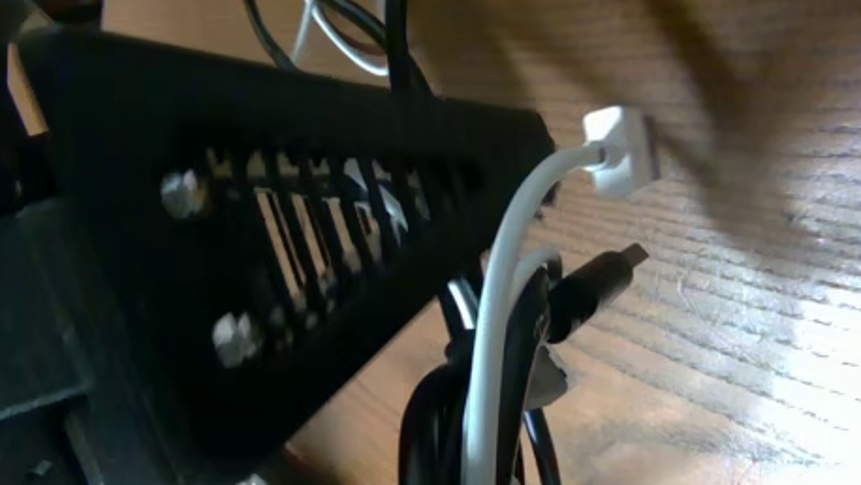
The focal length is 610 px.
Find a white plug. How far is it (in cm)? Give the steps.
Pixel: (615, 125)
Opposite edges: (613, 106), (627, 197)
Apparent size = sqrt((627 - 613)^2 + (197 - 106)^2) = 92 px
Real size: about 2.3 cm
Distance = focal length * real size / apparent size = 610 * 2.3 / 92 = 15.2 cm
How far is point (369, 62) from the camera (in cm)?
23.2
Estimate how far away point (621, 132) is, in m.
0.154
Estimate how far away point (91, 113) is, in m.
0.072
